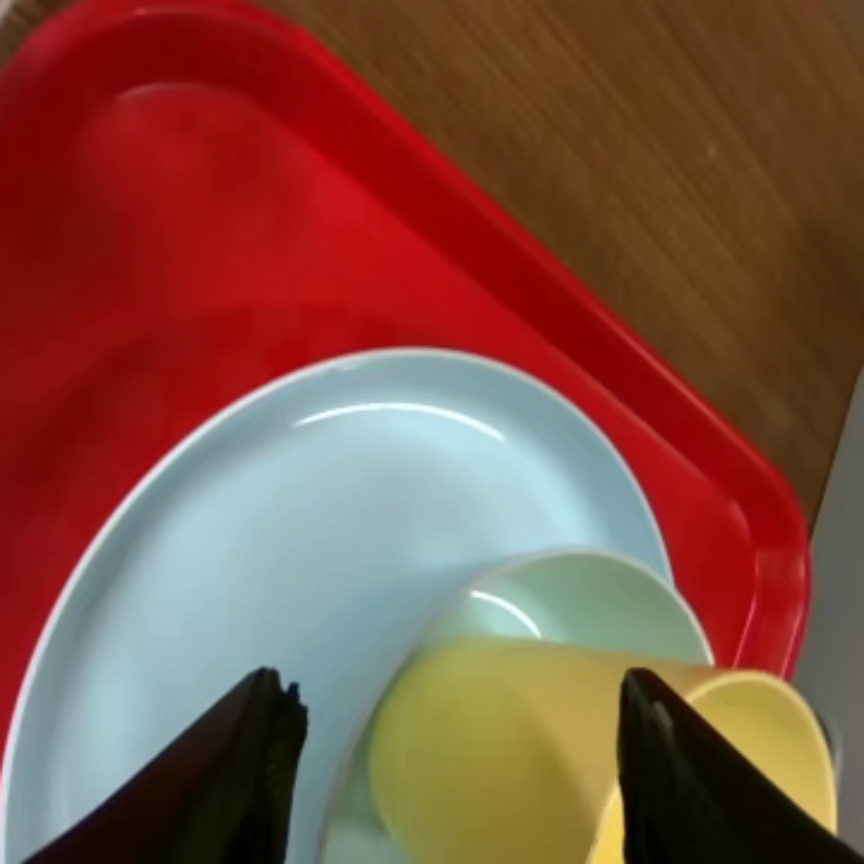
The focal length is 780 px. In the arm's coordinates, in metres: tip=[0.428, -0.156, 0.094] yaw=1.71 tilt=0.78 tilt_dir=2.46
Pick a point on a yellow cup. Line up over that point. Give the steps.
Yellow cup: at (493, 757)
Where the gripper would land: (197, 599)
Offset right in the picture ≈ 0.036 m
Offset up in the picture ≈ -0.023 m
Picture right, in the arm's axes = (cos(yaw), sin(yaw)) = (cos(1.71), sin(1.71)) = (-0.139, 0.990)
Picture up, in the arm's axes = (-sin(yaw), cos(yaw)) = (-0.990, -0.139)
Move = offset right * picture right + offset up * picture up = 0.036 * (-0.139, 0.990) + (-0.023) * (-0.990, -0.139) = (0.018, 0.039) m
Target = tip + move = (0.428, -0.156) + (0.018, 0.039) = (0.446, -0.117) m
Length of the move = sqrt(0.018^2 + 0.039^2) = 0.043 m
Lined up to begin with (within 0.02 m)? 0.043 >= 0.02, so no
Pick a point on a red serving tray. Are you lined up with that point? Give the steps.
Red serving tray: at (183, 226)
Where the gripper would land: (197, 599)
Offset right in the picture ≈ -0.004 m
Offset up in the picture ≈ 0.084 m
Picture right, in the arm's axes = (cos(yaw), sin(yaw)) = (cos(1.71), sin(1.71)) = (-0.139, 0.990)
Picture up, in the arm's axes = (-sin(yaw), cos(yaw)) = (-0.990, -0.139)
Move = offset right * picture right + offset up * picture up = -0.004 * (-0.139, 0.990) + 0.084 * (-0.990, -0.139) = (-0.083, -0.016) m
Target = tip + move = (0.428, -0.156) + (-0.083, -0.016) = (0.345, -0.172) m
Length of the move = sqrt((-0.083)^2 + (-0.016)^2) = 0.085 m
Lined up (within 0.02 m)? 0.085 >= 0.02, so no
